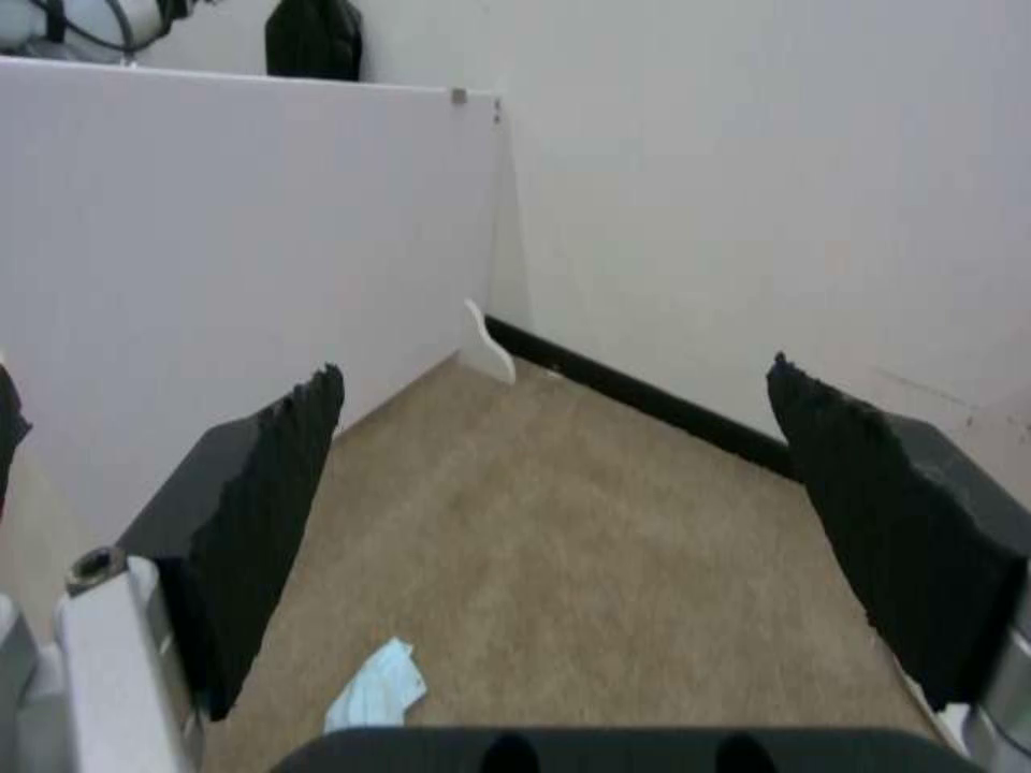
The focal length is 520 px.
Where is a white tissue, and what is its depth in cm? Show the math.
Position in the image: (388, 683)
Edges: (353, 678), (402, 716)
Span in the image = √((402 - 353)² + (716 - 678)²) = 62 px
True span ≈ 5.8 cm
Distance = focal length × true span / span in the image = 520 × 5.8 / 62 = 48.6 cm
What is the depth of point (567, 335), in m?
1.141
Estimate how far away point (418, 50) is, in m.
1.120
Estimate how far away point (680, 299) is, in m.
1.006
